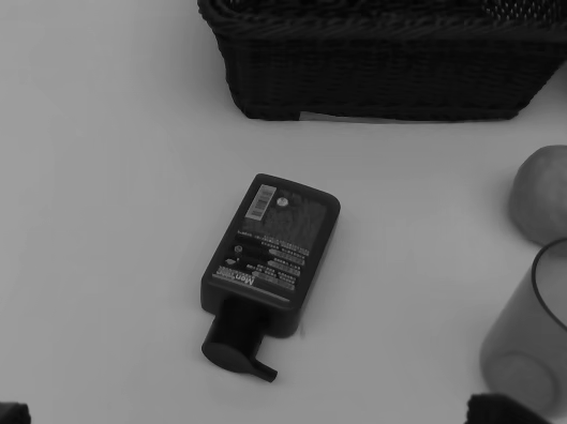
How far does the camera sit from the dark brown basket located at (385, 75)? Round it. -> 19 in
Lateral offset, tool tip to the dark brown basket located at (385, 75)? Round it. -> right by 5 in
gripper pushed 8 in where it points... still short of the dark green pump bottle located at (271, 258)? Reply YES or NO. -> YES
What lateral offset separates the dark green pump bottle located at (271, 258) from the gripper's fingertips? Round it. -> right by 1 in
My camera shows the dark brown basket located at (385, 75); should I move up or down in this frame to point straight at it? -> up
